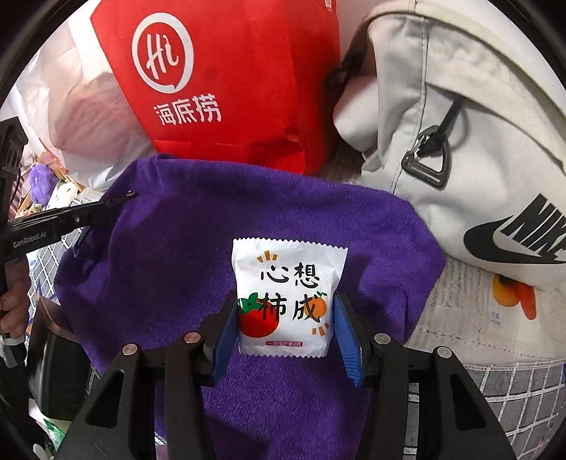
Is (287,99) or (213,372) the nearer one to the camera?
(213,372)

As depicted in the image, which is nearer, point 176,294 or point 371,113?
point 371,113

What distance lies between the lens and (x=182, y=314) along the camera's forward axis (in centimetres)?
15.2

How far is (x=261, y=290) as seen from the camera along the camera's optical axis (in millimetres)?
108

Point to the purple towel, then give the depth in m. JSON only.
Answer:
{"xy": [169, 268], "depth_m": 0.175}

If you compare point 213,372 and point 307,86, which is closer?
point 213,372

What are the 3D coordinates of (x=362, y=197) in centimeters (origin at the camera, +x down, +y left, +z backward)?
(-3.0, -5.3, -14.6)

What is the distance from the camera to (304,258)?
11.6 cm

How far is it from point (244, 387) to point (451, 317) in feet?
0.527

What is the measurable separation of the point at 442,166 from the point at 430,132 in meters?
0.023

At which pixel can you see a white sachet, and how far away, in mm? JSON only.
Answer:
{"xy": [287, 299], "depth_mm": 107}

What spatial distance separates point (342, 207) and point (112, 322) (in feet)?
0.768

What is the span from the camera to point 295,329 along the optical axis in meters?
0.105

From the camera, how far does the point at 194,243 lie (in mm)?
185

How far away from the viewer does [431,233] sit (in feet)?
0.411

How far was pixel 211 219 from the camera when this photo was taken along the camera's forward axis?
196 mm

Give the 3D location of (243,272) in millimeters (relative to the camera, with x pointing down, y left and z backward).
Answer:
(16, 23, -111)

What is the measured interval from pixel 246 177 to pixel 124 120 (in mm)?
228

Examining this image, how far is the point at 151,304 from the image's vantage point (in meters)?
0.158
